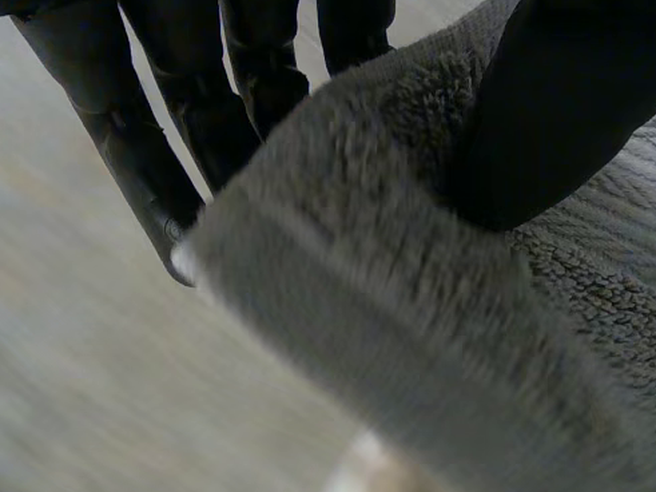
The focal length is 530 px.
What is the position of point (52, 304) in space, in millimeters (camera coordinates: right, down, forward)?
(-266, 57, 505)

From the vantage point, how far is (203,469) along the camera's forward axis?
1.756ft

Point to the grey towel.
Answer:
(466, 352)

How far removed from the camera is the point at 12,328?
1.627ft

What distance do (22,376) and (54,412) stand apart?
0.046 meters

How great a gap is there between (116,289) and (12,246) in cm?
10.1

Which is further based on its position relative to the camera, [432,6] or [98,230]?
[432,6]

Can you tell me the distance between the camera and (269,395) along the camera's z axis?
0.555 metres

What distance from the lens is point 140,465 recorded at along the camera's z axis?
52.0 cm

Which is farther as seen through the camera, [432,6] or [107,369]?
[432,6]

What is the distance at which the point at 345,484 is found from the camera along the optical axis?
0.568 metres

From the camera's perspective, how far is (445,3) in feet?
2.034

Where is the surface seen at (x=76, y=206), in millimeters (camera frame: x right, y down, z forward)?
(-244, -38, 514)

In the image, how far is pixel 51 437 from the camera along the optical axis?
1.643ft

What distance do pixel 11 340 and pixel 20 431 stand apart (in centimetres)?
8.8

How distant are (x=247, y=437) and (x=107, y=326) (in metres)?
0.184

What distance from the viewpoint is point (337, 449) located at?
1.875 ft
